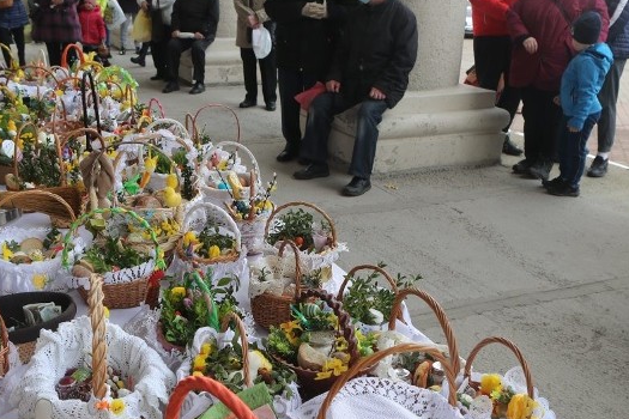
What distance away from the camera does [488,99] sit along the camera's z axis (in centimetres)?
606

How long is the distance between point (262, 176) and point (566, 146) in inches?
93.0

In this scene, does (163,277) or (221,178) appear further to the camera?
(221,178)

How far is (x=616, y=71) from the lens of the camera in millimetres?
5639

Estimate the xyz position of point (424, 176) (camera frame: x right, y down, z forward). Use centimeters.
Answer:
(91, -27, 575)

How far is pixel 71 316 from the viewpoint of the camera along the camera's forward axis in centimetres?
196

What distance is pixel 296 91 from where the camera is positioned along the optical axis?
6099 mm

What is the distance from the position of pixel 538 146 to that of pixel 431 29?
1.34m

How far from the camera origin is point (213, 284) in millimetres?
2132

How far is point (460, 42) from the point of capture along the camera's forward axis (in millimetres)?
5866

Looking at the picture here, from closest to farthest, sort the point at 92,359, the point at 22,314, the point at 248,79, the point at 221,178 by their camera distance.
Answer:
the point at 92,359, the point at 22,314, the point at 221,178, the point at 248,79

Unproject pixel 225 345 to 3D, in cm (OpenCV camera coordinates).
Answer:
(-23, 35, 170)

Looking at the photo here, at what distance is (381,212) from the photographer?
16.1ft

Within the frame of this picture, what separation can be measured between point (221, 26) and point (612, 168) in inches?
216

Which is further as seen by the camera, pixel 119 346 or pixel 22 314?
pixel 22 314

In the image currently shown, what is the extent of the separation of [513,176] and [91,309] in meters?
4.90

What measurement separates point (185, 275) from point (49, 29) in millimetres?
7312

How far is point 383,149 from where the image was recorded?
18.4ft

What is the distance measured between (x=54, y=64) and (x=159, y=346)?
8.17 metres

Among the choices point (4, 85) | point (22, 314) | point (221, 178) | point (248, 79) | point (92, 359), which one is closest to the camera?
point (92, 359)

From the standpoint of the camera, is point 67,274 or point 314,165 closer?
point 67,274

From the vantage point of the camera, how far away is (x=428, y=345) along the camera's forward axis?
1.51 metres

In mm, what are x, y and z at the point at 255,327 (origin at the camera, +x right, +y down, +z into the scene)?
(-180, 361, 2054)
